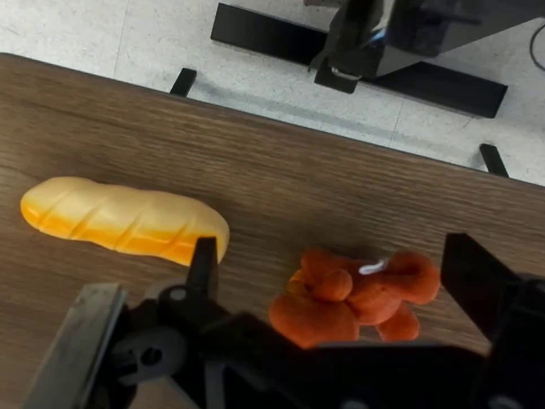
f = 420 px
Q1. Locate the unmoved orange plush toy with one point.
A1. <370, 299>

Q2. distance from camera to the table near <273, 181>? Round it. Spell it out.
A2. Twenty-two centimetres.

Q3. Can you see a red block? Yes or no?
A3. No.

